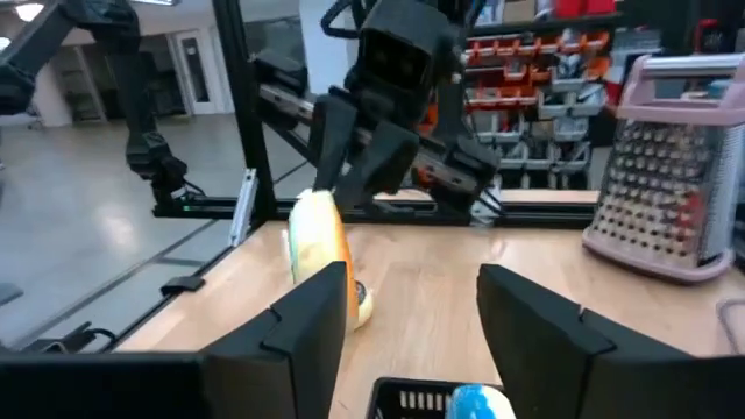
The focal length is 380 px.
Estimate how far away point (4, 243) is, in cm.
282.6
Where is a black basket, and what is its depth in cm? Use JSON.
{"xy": [414, 399], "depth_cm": 29.1}
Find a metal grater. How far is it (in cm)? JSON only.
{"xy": [658, 231], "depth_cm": 45.1}
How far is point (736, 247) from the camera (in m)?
0.487
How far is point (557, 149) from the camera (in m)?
2.132
